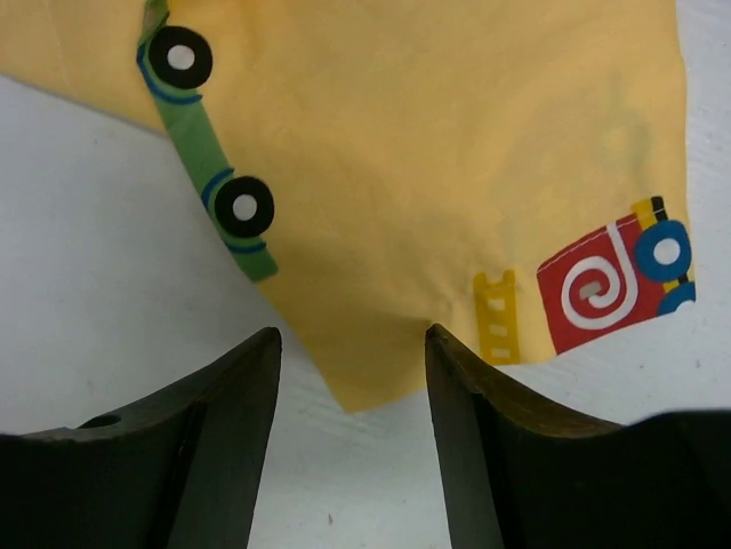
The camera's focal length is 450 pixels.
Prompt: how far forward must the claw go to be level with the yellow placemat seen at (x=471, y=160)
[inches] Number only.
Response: 1.6

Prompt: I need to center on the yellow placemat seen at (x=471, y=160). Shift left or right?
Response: right

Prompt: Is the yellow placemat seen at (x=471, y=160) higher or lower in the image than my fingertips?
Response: higher

